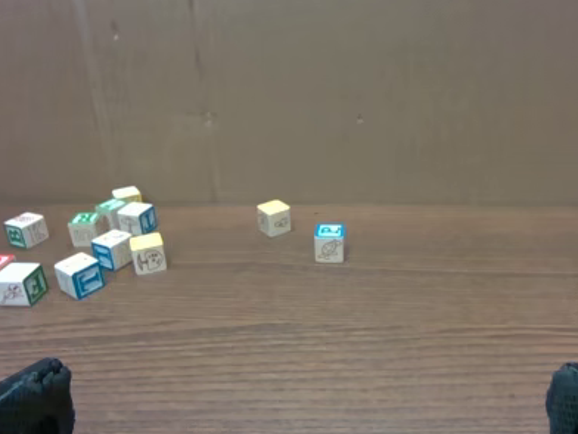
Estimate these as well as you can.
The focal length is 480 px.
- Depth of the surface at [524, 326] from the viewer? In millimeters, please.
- The depth is 382 millimeters.
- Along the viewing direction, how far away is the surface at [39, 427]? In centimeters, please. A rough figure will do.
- Looks like 9 centimeters.
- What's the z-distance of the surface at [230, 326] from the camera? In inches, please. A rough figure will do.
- The camera is 16 inches from the surface at [230, 326].
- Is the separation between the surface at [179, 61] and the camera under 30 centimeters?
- no
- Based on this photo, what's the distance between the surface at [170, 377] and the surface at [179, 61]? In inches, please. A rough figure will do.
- The distance is about 15 inches.
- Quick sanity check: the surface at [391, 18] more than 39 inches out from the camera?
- no
